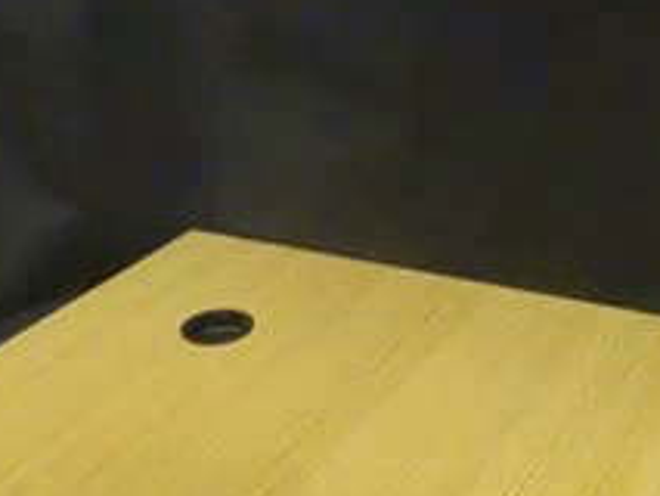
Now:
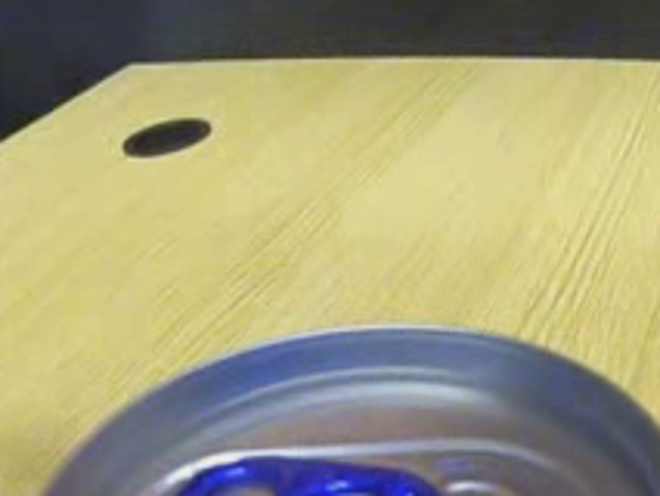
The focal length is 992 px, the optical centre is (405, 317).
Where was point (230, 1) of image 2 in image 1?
[286, 208]
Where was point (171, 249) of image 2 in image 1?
[217, 438]
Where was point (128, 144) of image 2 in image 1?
[186, 327]
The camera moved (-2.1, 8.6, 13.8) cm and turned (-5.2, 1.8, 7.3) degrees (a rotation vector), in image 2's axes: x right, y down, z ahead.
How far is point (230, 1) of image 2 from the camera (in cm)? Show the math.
In image 1: (286, 208)
Lens distortion: too large to triangulate
Estimated depth ≈ 68.3 cm
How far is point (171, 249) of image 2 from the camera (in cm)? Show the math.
In image 1: (217, 438)
Lens distortion: too large to triangulate
Estimated depth ≈ 44.9 cm
